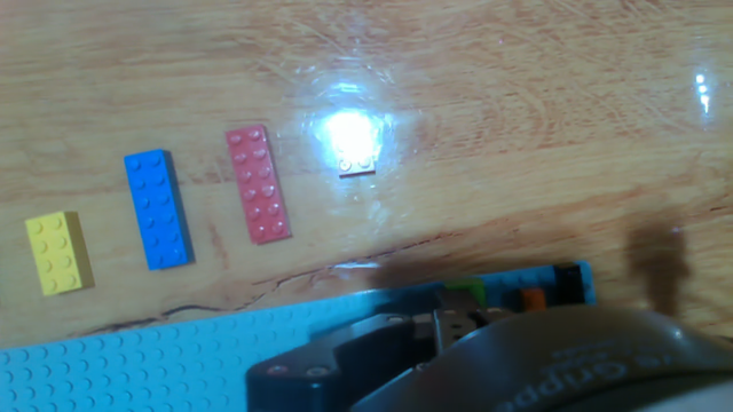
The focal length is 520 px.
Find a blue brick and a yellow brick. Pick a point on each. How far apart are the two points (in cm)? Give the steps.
Blue brick: at (155, 211), depth ≈ 21.4 cm
Yellow brick: at (57, 252), depth ≈ 21.4 cm
Gap in the image plane ≈ 4.3 cm
Depth gap = 21.4 - 21.4 = 0.0 cm
Straight-line distance = √(gap in the image plane² + depth gap²) = √(4.3² + 0.0²) = 4.3 cm
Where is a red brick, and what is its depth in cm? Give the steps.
Location: (258, 184)
Opposite edges: (244, 127), (272, 240)
Size in pixels = √((272 - 244)² + (240 - 127)²) = 116 px
Real size ≈ 4.9 cm
Distance = focal length · real size / size in pixels = 520 · 4.9 / 116 = 22.0 cm
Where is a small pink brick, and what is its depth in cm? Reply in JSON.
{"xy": [357, 164], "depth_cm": 22.2}
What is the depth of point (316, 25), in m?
0.224
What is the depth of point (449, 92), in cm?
22.5
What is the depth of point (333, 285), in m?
0.226
